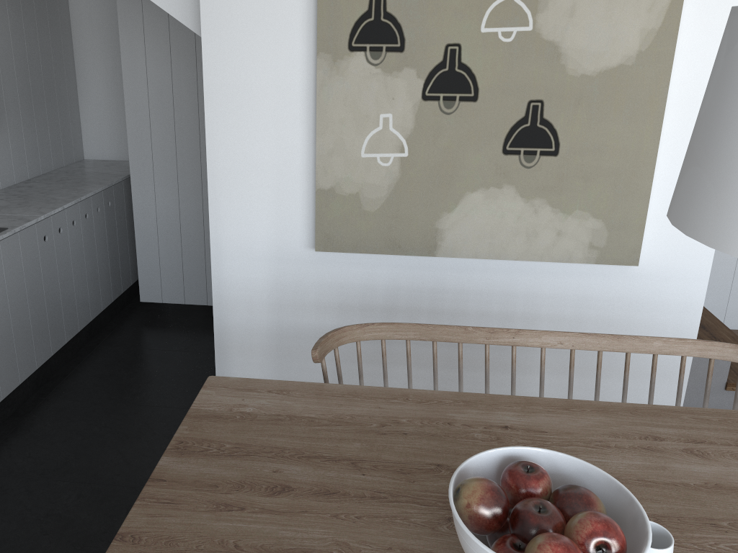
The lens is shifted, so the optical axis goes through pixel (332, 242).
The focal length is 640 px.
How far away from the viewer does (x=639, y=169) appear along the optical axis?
242 cm

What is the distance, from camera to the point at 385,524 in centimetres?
122

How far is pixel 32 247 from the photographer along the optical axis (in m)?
3.23

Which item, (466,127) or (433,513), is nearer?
(433,513)

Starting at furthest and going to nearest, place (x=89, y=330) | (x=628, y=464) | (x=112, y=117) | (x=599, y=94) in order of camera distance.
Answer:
(x=112, y=117) > (x=89, y=330) > (x=599, y=94) > (x=628, y=464)

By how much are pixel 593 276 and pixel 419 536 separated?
1751 millimetres

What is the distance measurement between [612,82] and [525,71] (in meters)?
0.32

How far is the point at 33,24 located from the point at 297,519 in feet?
13.0

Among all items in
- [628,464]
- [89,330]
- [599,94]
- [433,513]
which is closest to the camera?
[433,513]

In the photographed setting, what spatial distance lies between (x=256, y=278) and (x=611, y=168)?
59.2 inches

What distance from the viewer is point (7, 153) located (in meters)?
3.93

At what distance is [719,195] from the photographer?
792 millimetres

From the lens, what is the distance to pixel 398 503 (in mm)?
1276

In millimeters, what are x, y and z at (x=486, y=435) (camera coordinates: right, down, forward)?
(365, 456, 1504)

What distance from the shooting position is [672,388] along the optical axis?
108 inches

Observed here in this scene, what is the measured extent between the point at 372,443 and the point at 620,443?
22.8 inches

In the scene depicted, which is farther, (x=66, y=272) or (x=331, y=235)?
(x=66, y=272)

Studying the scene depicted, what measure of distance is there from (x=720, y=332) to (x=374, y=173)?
1.81m

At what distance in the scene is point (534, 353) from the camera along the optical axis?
2.75m

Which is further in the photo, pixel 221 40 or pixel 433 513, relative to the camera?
pixel 221 40

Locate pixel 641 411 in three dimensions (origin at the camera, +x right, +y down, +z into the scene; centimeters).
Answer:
(78, 43, 161)

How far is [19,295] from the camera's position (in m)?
3.14

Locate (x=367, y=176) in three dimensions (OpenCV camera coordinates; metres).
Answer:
(0.14, -0.26, 2.54)
